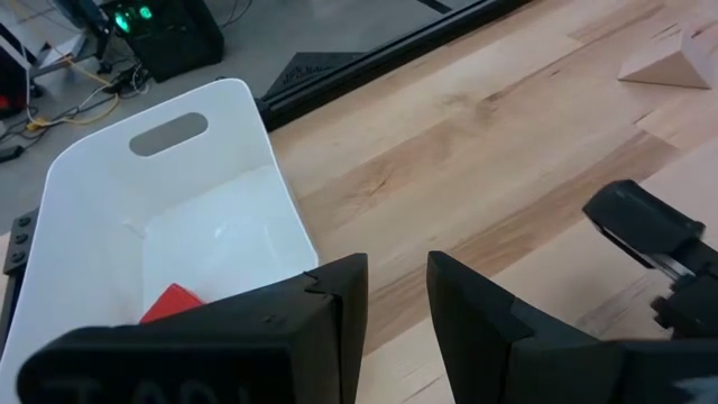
**Suppose the image is cut in two down the middle and only the left piece is saved. Is the red block at (172, 303) in the saved piece?**
yes

**Would a rule saying the gripper must be to the left of the red block at (172, 303), in the camera's view, be satisfied?**
no

